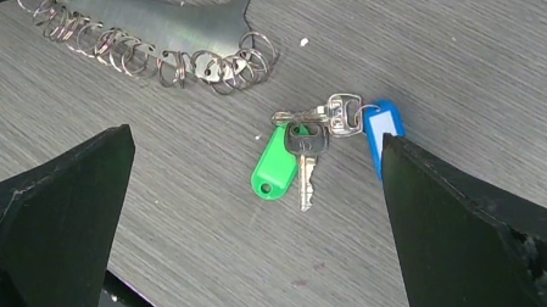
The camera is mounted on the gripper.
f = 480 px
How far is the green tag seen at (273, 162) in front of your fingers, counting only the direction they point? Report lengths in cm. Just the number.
6.1

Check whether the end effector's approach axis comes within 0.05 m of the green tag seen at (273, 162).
no

